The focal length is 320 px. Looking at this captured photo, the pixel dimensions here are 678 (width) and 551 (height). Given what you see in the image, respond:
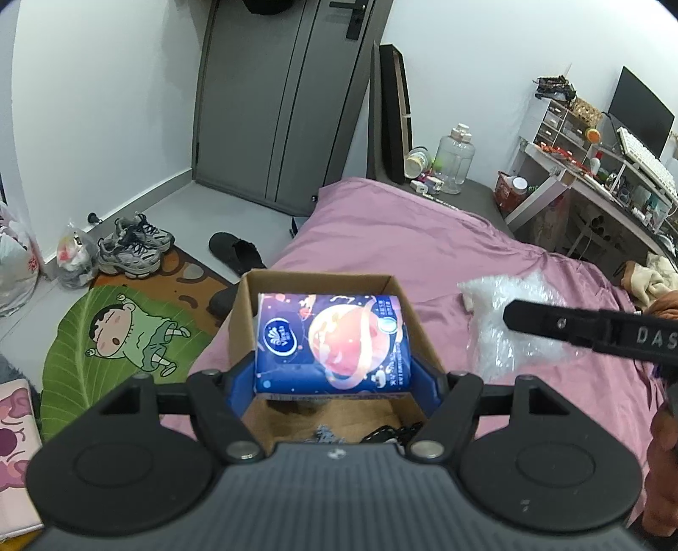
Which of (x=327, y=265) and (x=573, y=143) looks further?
(x=573, y=143)

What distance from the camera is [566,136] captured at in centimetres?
77.8

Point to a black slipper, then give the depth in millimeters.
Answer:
[237,254], 1073 millimeters

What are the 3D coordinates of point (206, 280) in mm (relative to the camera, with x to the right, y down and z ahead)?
(-441, -9, 1024)

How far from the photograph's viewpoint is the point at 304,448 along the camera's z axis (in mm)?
62

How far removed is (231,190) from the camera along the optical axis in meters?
1.482

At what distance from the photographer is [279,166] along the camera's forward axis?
1.357 metres

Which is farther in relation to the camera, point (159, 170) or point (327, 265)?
point (159, 170)

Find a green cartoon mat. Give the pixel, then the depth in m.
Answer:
(119, 335), 0.761 m

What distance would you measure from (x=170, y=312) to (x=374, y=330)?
91.3cm

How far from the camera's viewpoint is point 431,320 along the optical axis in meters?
0.432

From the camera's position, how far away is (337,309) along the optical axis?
142mm

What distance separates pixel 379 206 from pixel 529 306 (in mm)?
514

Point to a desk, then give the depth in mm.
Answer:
[580,184], 605 mm

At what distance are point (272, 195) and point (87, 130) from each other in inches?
35.72

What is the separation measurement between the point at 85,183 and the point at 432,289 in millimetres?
1187

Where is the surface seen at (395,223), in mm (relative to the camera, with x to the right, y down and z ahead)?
(116, -115, 596)

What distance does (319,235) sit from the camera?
1.695 feet

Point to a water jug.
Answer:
(456, 159)

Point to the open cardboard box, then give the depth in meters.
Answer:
(318, 282), 0.308 meters

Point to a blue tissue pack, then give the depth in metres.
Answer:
(333,343), 0.133 metres

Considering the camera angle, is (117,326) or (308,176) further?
(308,176)

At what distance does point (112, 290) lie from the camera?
34.02 inches
